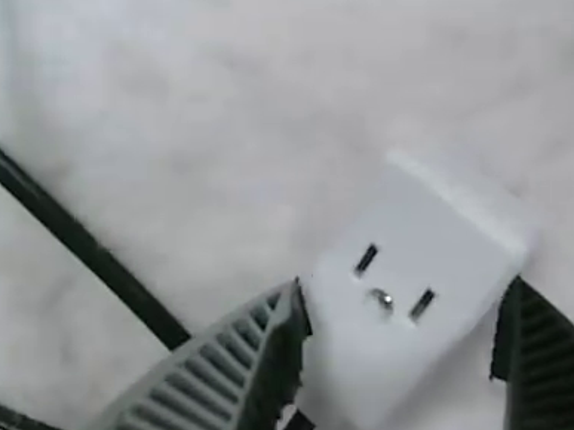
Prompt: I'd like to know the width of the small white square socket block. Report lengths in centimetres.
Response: 3.1 cm

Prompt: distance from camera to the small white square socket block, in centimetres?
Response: 13.0 cm

